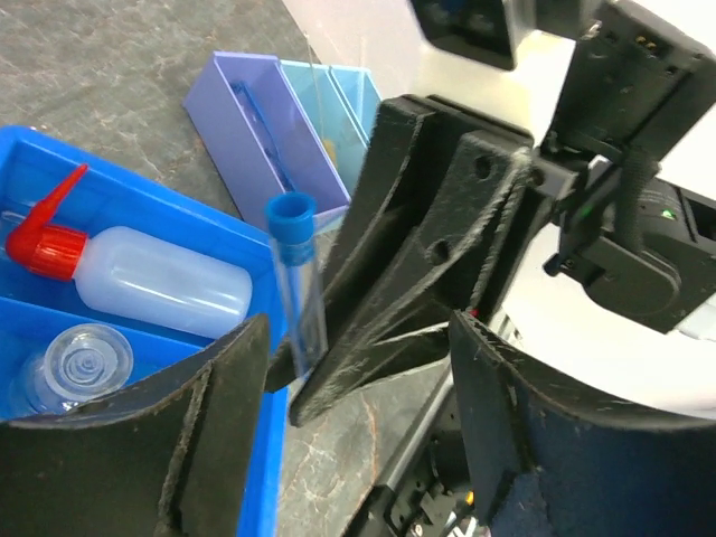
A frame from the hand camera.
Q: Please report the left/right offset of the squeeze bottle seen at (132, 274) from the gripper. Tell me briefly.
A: That's 14.7 cm to the left.
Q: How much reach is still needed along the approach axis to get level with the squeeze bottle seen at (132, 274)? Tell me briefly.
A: Close to 9.6 cm.
